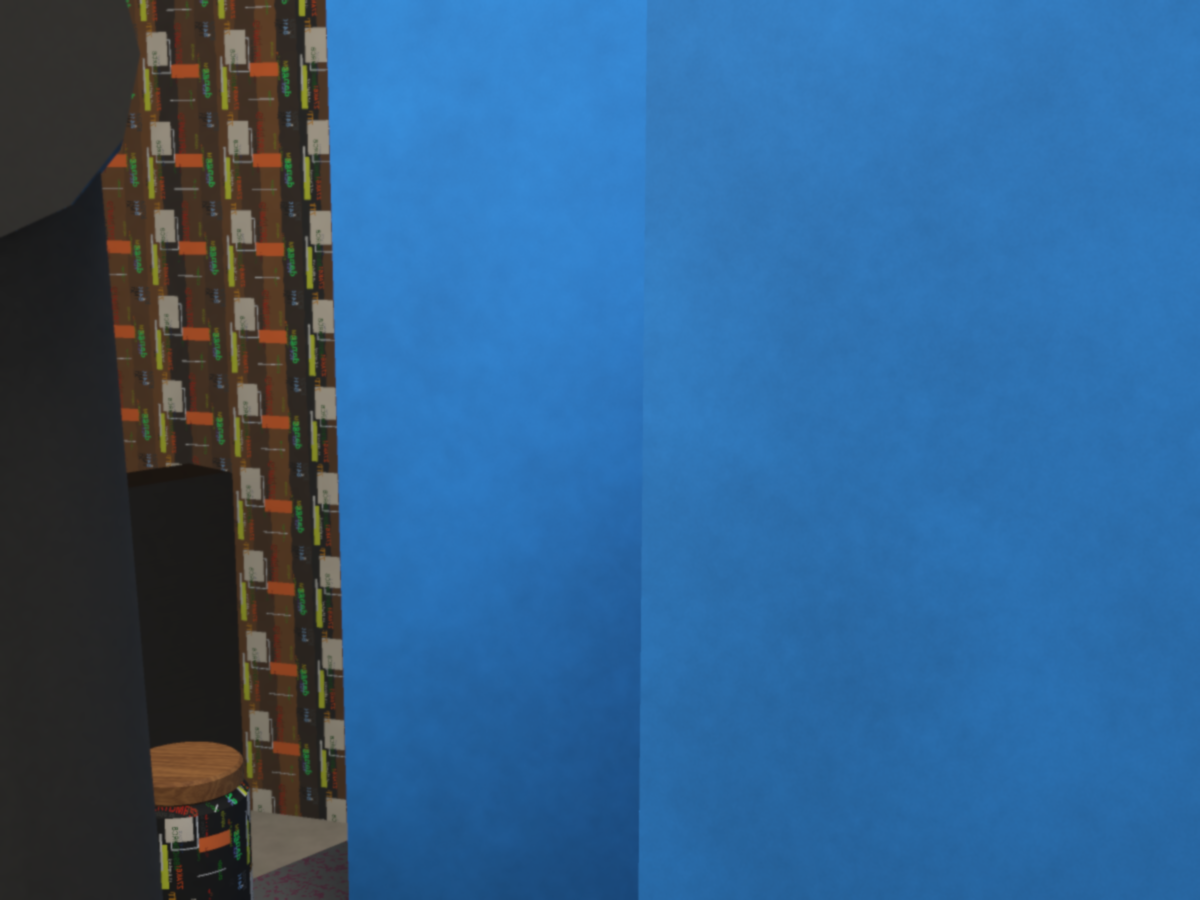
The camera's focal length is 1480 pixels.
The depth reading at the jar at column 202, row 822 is eighty-seven centimetres.
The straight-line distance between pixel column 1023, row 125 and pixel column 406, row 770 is sixty-three centimetres.
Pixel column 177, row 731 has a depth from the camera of two hundred sixty-eight centimetres.
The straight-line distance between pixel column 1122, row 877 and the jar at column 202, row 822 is sixty-one centimetres.
